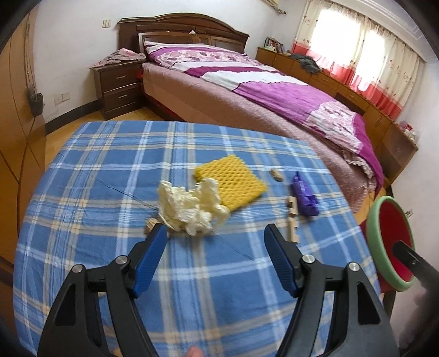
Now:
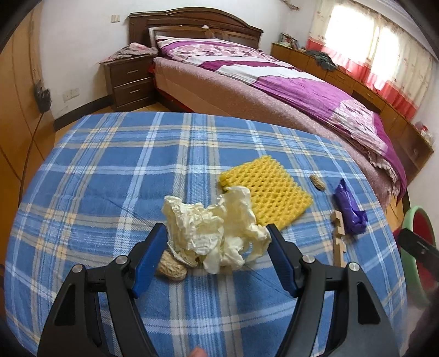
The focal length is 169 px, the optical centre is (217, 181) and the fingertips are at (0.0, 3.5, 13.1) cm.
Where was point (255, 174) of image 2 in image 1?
[220, 168]
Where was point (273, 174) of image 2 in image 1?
[235, 168]
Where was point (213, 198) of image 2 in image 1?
[190, 186]
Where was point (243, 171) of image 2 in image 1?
[212, 166]
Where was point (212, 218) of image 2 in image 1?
[192, 198]
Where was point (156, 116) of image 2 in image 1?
[146, 125]
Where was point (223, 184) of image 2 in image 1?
[197, 176]
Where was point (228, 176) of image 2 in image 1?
[200, 169]
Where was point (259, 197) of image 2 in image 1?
[222, 184]
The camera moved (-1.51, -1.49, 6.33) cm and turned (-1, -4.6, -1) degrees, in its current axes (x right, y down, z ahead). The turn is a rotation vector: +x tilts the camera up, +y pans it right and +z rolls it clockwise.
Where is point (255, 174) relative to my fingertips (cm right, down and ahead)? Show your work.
Match in image 1: (220, 168)
Lens distortion: small
With the camera's turn undone = (220, 168) rotated by (1, 4.6, 1) degrees = (234, 165)
Parallax in x = 234 - 255 = -21 px
Pixels from centre = 234 - 217 = 17 px
Depth = (focal length * move right - pixels from centre * move ahead) / parallax = (169 * (-1.51) - 17 * 6.33) / (-21) = (-255.19 - 107.61) / (-21) = -362.8 / (-21) = 17.3 cm
Right of the camera = (x - centre x) * depth / focal length = (255 - 217) * 17.3 / 169 = 3.9 cm
Down from the camera = (y - centre y) * depth / focal length = (174 - 181) * 17.3 / 169 = -0.7 cm
Offset = (right, down, depth) - fingertips = (3.9, -0.7, 17.3) - (0.0, 3.5, 13.1) = (3.9, -4.2, 4.2) cm
Between the fingers? no
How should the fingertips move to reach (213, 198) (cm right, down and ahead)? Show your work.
Match in image 1: (190, 186)
Lens distortion: too large to triangulate
Estimated depth ~ 16.3 cm
Right of the camera = (x - centre x) * depth / focal length = (213 - 217) * 16.3 / 169 = -0.4 cm
Down from the camera = (y - centre y) * depth / focal length = (198 - 181) * 16.3 / 169 = 1.6 cm
Offset = (right, down, depth) - fingertips = (-0.4, 1.6, 16.3) - (0.0, 3.5, 13.1) = (-0.4, -1.9, 3.2) cm
Between the fingers? no
